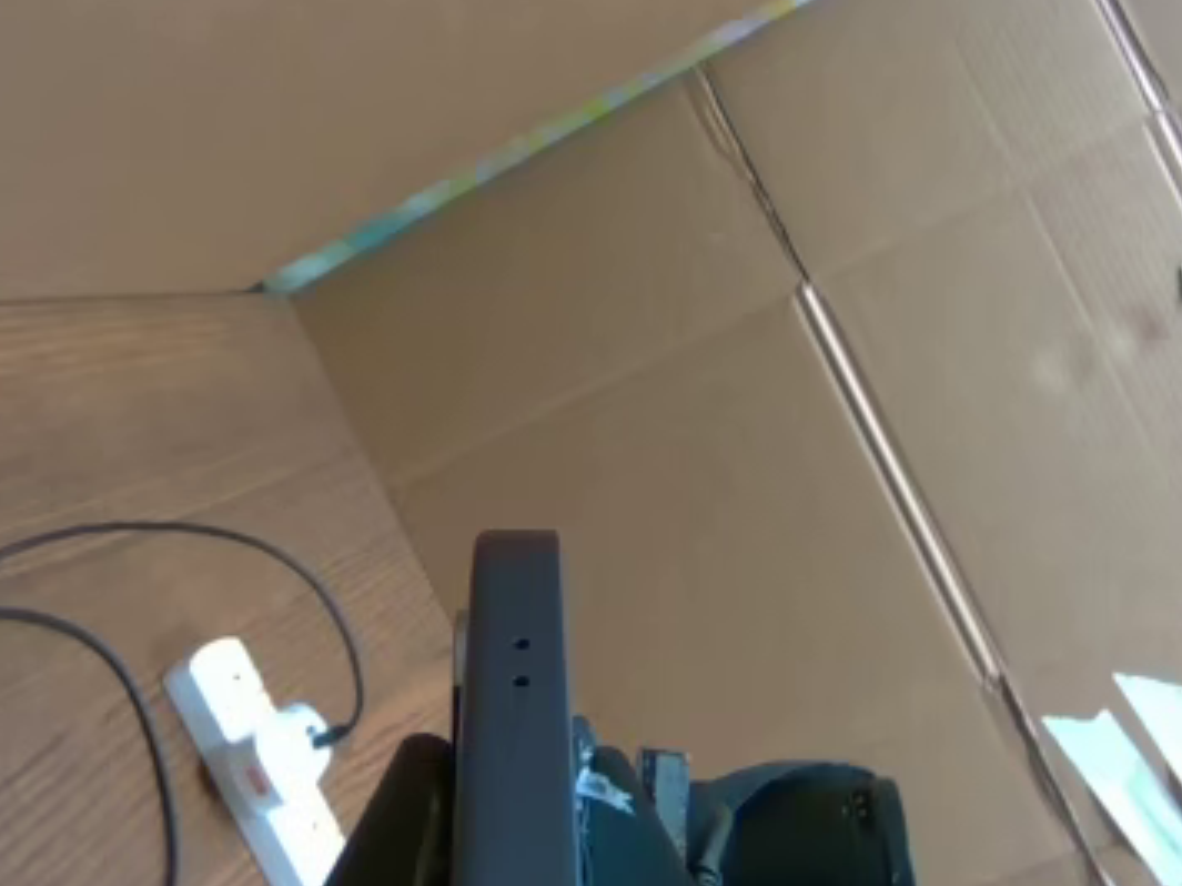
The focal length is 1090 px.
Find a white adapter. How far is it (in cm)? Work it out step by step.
Pixel: (268, 761)
Opposite edges: (223, 800), (319, 747)
Size in the image = √((319 - 223)² + (800 - 747)²) = 110 px
Real size ≈ 6.8 cm
Depth = focal length · real size / size in the image = 1090 · 6.8 / 110 = 67.4 cm
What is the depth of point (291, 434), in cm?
95.1
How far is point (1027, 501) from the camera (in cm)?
91.5
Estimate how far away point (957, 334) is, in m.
0.914
